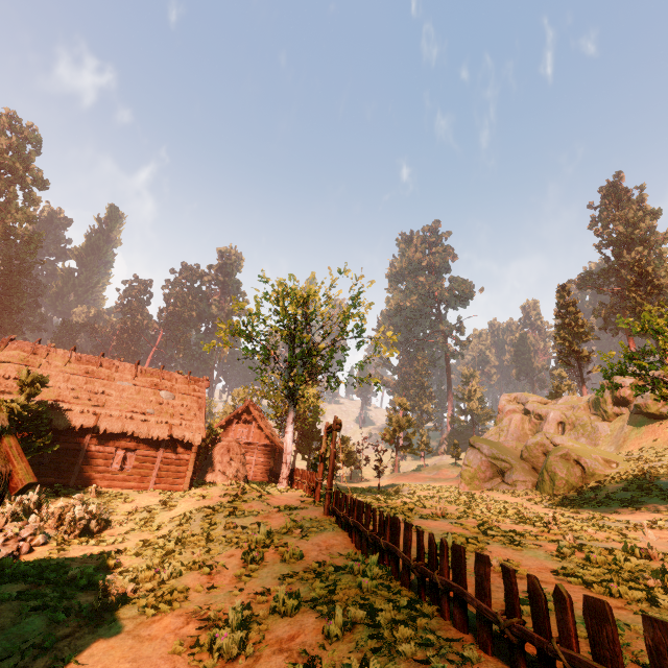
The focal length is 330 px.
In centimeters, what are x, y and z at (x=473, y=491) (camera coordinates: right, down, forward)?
(1295, 1459, 3103)

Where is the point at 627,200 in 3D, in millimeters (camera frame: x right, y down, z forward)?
(54403, -24641, 61844)

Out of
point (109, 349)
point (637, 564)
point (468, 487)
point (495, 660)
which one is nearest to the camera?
point (495, 660)

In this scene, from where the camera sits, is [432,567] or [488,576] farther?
[432,567]

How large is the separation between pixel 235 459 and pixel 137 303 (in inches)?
2638

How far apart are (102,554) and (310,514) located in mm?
7367

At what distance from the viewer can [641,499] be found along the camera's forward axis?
61.0 ft

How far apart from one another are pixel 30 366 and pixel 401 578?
24.3 metres

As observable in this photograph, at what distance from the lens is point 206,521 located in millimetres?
13367

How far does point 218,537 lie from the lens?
39.5 ft

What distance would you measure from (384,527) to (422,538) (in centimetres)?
206

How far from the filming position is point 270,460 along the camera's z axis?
34875mm

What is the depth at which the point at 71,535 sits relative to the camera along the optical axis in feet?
43.0

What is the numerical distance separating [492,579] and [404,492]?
26.9 metres

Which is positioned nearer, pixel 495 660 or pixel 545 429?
pixel 495 660

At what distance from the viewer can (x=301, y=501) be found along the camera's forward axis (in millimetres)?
15750

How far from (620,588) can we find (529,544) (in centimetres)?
389

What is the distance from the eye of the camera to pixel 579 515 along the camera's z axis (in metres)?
17.3

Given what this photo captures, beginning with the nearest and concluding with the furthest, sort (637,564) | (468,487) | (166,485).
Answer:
(637,564)
(166,485)
(468,487)

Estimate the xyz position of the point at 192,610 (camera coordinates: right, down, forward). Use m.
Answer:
(-3.13, 6.12, 7.40)

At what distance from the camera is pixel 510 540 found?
1107 centimetres

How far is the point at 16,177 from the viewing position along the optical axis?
198 feet

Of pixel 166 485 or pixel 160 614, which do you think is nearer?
pixel 160 614
